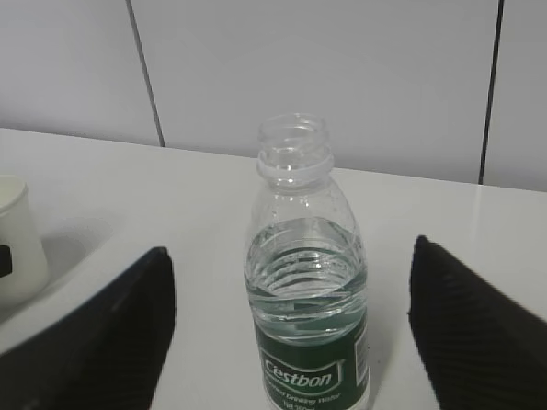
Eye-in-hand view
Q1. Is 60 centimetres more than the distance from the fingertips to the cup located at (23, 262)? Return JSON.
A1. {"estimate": true}

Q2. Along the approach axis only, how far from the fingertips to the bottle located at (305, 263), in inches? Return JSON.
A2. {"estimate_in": 2.7}

